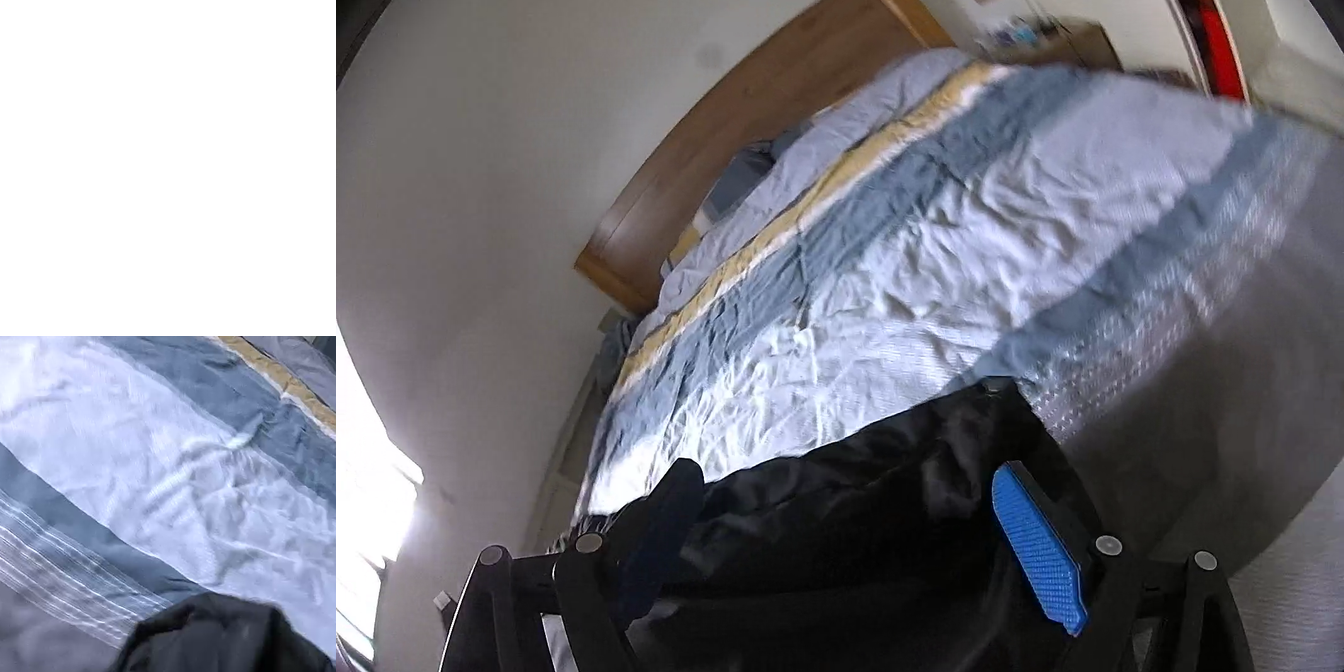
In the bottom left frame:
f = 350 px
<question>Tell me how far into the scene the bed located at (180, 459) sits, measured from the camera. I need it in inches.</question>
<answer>Approximately 18.4 in.</answer>
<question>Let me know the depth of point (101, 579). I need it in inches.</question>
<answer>12.1 in.</answer>
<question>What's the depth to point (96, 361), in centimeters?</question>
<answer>Its depth is about 53.0 cm.</answer>
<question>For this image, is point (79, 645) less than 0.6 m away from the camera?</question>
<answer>Yep</answer>
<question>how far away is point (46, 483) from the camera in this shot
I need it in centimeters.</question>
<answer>Looks like 34.7 cm.</answer>
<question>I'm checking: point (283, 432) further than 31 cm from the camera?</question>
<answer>Yep</answer>
